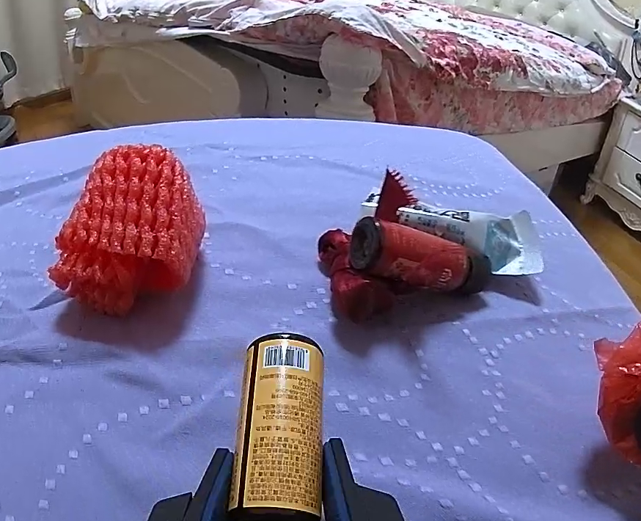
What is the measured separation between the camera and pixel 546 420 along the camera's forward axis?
0.513 ft

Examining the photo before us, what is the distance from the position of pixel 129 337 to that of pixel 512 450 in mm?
157

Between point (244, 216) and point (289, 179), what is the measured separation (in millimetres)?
53

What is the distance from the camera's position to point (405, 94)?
738mm

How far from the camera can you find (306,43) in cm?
63.8

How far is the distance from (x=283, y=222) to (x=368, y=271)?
0.269 feet

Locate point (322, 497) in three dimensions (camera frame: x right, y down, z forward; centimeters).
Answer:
(0.1, 5.6, 9.8)

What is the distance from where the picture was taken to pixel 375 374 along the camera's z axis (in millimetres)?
168

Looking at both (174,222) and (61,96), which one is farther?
(61,96)

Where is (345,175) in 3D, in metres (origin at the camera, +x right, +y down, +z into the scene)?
(0.018, -0.058, 0.302)

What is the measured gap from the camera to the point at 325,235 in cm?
21.8

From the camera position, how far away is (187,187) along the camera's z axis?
184 mm

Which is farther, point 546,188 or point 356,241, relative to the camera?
point 546,188

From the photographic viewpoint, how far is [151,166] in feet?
0.564

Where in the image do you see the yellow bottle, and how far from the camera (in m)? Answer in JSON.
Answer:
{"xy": [282, 424], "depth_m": 0.104}

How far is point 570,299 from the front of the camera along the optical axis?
0.220 m

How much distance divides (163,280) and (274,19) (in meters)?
0.619

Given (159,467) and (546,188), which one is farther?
(546,188)
